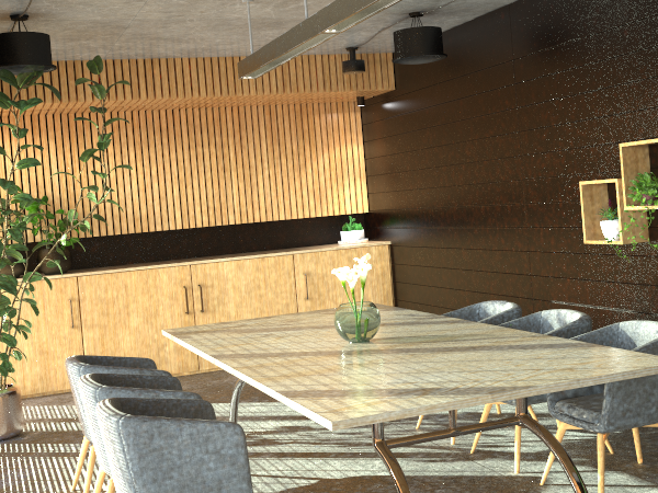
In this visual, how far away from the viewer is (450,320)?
6799 mm

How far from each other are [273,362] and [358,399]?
1329mm

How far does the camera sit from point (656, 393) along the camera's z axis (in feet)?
18.0

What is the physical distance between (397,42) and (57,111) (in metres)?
4.14

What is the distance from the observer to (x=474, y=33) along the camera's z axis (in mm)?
9417

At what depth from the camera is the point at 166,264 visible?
1095cm

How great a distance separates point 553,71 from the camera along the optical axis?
8.20 metres

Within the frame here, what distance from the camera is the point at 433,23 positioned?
9513 mm

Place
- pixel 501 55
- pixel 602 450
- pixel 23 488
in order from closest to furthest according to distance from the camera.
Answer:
pixel 602 450, pixel 23 488, pixel 501 55

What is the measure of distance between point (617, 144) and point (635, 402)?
268 centimetres

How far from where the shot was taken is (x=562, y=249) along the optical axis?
835cm

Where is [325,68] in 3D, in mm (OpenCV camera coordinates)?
(-43, -2026, 10995)

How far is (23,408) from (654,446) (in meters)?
6.29

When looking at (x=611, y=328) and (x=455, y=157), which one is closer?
(x=611, y=328)

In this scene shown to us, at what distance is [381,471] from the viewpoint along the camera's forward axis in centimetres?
655

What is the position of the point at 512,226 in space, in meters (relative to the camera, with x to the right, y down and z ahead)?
(1.73, -0.19, 9.09)

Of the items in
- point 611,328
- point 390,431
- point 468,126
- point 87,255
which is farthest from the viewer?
point 87,255

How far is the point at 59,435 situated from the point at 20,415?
418mm

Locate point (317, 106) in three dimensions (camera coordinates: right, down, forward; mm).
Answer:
(-143, -1757, 12170)

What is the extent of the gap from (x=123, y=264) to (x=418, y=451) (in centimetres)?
570

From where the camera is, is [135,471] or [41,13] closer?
[135,471]

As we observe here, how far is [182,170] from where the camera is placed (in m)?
11.6

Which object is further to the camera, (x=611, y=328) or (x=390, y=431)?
(x=390, y=431)
